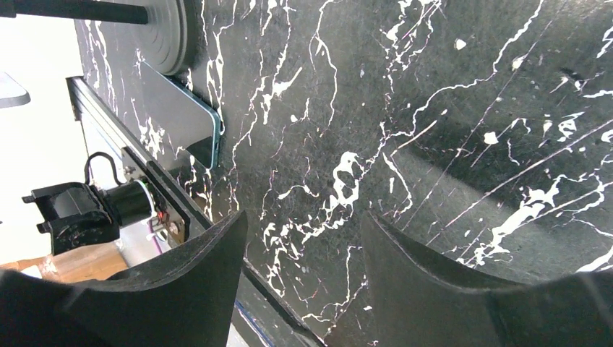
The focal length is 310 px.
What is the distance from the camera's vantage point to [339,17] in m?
0.19

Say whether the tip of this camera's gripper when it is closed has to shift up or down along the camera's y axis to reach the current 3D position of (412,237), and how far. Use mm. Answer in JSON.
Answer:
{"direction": "down", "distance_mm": 20}

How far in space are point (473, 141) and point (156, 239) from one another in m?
0.56

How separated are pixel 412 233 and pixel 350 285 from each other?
3.30 inches

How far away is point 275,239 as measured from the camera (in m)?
0.31

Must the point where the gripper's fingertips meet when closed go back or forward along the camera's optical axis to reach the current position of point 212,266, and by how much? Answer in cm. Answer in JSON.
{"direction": "back", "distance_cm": 5.6}

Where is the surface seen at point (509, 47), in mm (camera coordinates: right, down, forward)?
(91, -58, 139)

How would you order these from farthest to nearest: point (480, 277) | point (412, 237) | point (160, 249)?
point (160, 249) > point (412, 237) > point (480, 277)

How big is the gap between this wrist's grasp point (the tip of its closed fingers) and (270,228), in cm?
16.9

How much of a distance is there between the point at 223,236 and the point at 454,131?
131 millimetres

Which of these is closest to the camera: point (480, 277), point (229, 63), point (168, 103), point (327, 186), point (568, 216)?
point (480, 277)

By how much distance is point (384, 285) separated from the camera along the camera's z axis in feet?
0.34

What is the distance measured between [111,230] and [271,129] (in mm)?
318

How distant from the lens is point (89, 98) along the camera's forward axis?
22.78 inches

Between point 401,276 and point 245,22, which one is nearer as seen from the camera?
point 401,276

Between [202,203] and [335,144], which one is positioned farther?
[202,203]

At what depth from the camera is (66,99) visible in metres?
0.62

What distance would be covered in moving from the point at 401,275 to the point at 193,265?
0.06 m

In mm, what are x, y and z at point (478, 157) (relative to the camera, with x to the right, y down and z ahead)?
(90, -10, 162)

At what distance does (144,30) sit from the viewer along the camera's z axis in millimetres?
309

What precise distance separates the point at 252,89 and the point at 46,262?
0.69 meters

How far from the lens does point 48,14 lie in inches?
9.74

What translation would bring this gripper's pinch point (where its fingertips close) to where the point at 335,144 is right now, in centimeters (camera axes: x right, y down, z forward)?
(2.2, -4.3, 7.4)

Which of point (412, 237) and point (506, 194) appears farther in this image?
point (412, 237)

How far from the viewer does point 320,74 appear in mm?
212

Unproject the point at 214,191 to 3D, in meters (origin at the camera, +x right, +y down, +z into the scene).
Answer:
(-0.108, 0.017, 0.364)

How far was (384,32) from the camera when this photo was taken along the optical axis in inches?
6.87
